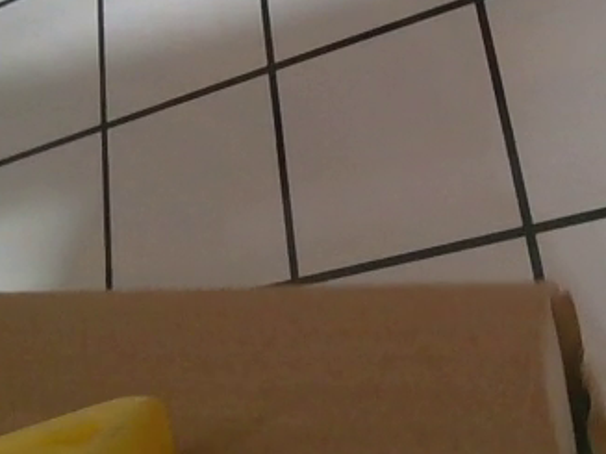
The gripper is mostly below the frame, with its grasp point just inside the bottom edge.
Question: What forward advance puts the fingertips level with the box near (x=245, y=382)?
Answer: 1.2 centimeters

Question: Could you tell me how far to the left or right the box near (x=245, y=382) is from the fingers?
Answer: 2.0 centimeters left

